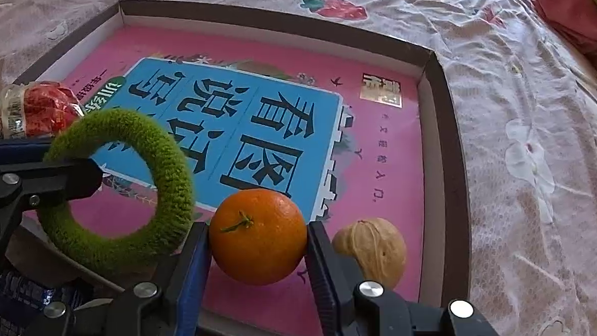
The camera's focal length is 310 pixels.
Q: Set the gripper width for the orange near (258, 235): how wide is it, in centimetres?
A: Approximately 3.7 centimetres.
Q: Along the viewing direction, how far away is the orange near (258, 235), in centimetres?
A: It's roughly 10.6 centimetres from the lens.
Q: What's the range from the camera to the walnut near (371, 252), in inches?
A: Roughly 4.4 inches.
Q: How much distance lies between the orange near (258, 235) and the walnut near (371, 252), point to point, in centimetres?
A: They're about 4.6 centimetres apart.
